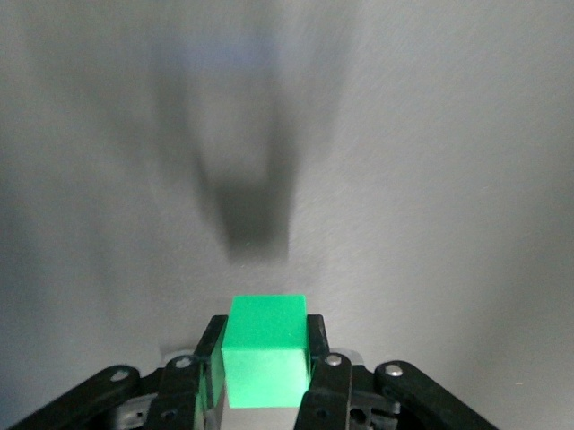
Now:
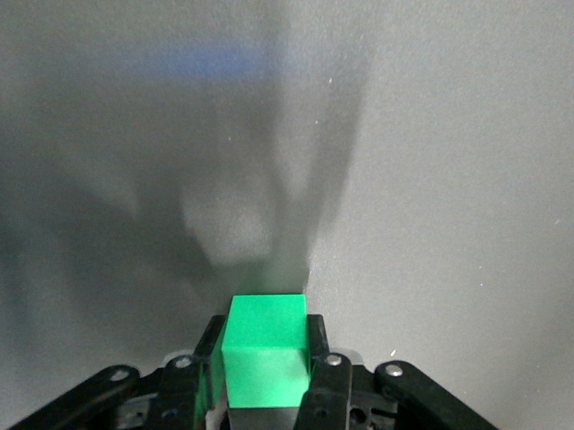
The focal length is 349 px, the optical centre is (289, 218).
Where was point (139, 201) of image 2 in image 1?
[137, 311]
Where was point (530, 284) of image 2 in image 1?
[425, 355]
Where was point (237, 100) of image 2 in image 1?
[189, 258]
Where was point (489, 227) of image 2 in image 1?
[380, 320]
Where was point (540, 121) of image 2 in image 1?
[399, 257]
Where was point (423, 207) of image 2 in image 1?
[326, 310]
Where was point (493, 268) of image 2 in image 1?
[391, 345]
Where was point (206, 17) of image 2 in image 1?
[164, 220]
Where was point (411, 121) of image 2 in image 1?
[304, 263]
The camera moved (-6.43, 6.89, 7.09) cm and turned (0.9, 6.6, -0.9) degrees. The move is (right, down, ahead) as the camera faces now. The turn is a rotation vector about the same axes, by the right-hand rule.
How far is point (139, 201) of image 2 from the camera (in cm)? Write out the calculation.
Same point in image 1: (137, 311)
Lens distortion: small
Corrected for the turn = (137, 311) rotated by (-0.9, -6.6, 0.9) degrees = (84, 320)
Parallax in y = 320 − 201 = 119 px
Pixels from centre = 320 − 218 = 102 px
Depth = (focal length × move down − pixels from centre × move ahead) ÷ parallax = (349 × 6.89 − 102 × 7.09) ÷ 119 = (2404.61 − 723.18) ÷ 119 = 1681.43 ÷ 119 = 14.1 cm
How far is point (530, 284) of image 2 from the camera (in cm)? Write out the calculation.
Same point in image 1: (425, 355)
Lens distortion: small
Corrected for the turn = (425, 355) rotated by (-0.9, -6.6, 0.9) degrees = (379, 358)
Parallax in x = 379 − 530 = -151 px
Pixels from centre = 379 − 289 = 90 px
Depth = (focal length × move right − pixels from centre × move ahead) ÷ parallax = (349 × (-6.43) − 90 × 7.09) ÷ (-151) = (-2244.07 − 638.1) ÷ (-151) = -2882.17 ÷ (-151) = 19.1 cm
